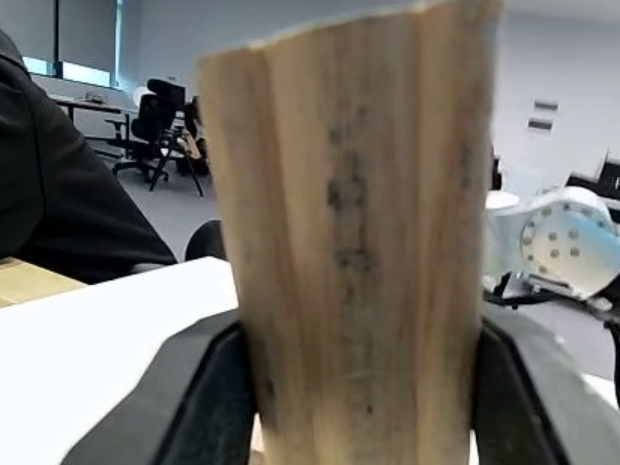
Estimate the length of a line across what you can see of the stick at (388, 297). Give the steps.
Physical size ≈ 4.1 cm
Edge pixels: (239, 297), (479, 297)
Apparent size = 479 − 239 = 240 px
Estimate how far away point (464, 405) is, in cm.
8.3
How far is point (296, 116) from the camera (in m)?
0.064
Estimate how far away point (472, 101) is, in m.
0.065
